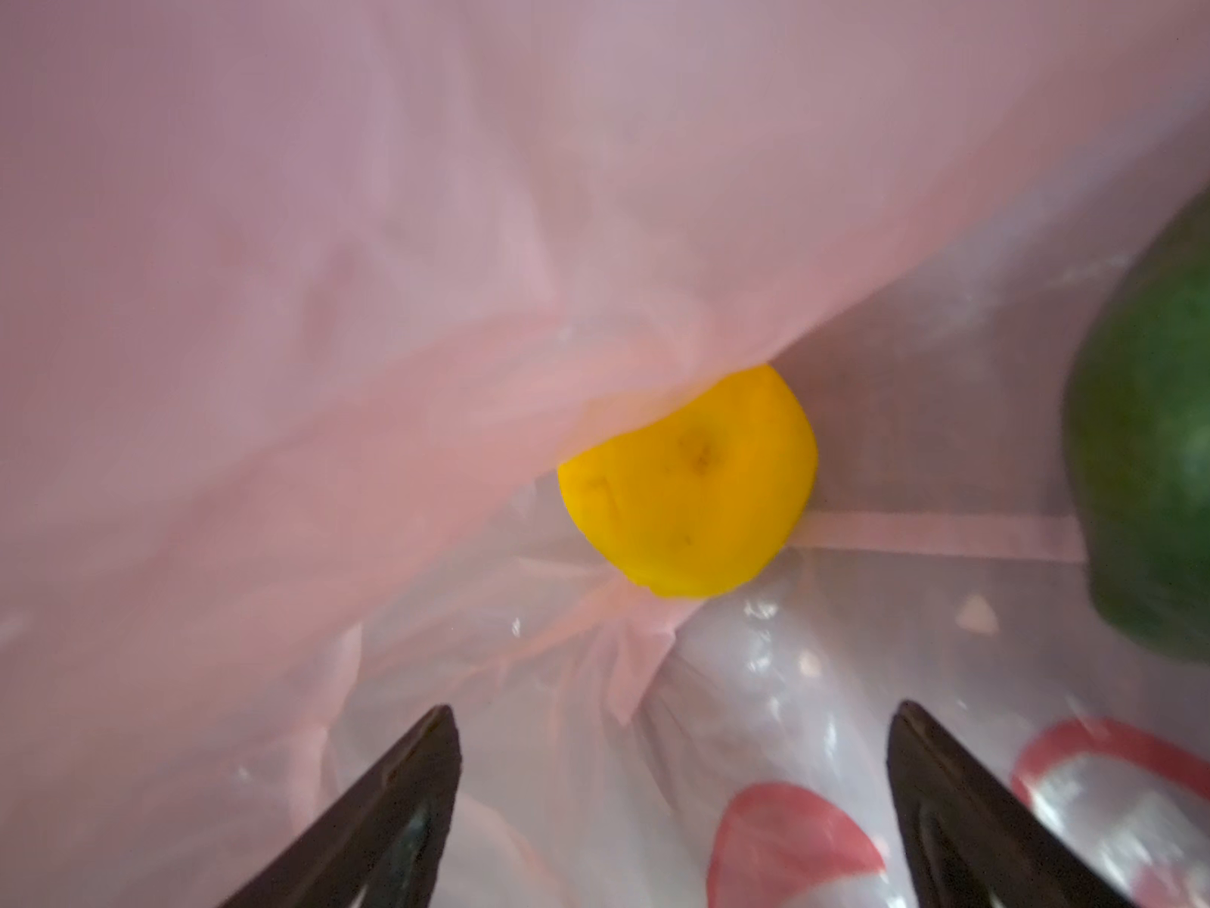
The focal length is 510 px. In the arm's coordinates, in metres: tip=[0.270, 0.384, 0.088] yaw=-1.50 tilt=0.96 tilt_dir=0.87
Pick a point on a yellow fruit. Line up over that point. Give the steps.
Yellow fruit: at (689, 482)
Where the gripper would land: (843, 657)
Offset right in the picture ~ -0.017 m
Offset up in the picture ~ 0.045 m
Picture right, in the arm's axes = (cos(yaw), sin(yaw)) = (cos(-1.50), sin(-1.50)) = (0.071, -0.997)
Picture up, in the arm's axes = (-sin(yaw), cos(yaw)) = (0.997, 0.071)
Move = offset right * picture right + offset up * picture up = -0.017 * (0.071, -0.997) + 0.045 * (0.997, 0.071) = (0.044, 0.020) m
Target = tip + move = (0.270, 0.384) + (0.044, 0.020) = (0.314, 0.404) m
Distance to move = sqrt(0.044**2 + 0.020**2) = 0.048 m
Lined up already (within 0.02 m)? 0.048 >= 0.02, so no
